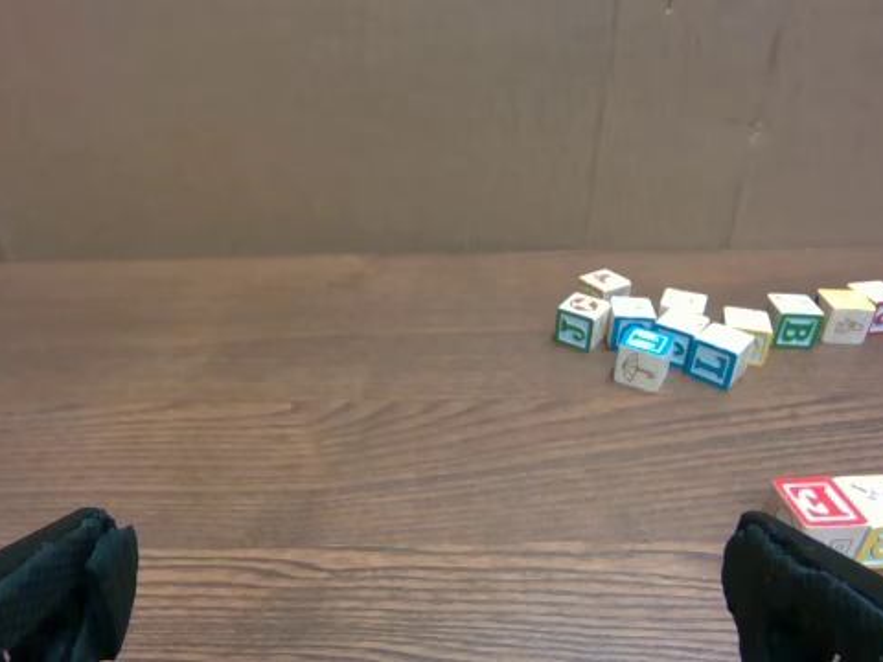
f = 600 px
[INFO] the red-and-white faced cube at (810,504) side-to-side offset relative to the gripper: right 183 mm
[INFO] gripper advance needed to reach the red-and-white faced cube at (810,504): 138 mm
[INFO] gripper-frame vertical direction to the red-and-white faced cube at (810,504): down
